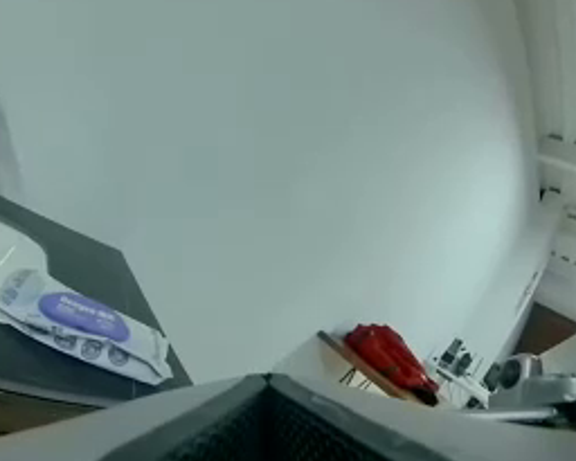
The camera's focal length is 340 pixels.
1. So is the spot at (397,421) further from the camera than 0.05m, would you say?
yep
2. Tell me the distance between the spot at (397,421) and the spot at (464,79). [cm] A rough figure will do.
161cm
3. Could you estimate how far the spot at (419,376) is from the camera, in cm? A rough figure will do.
121cm
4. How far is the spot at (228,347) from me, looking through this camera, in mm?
1035mm
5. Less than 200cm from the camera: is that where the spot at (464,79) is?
yep
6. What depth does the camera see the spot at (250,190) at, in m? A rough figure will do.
0.87m
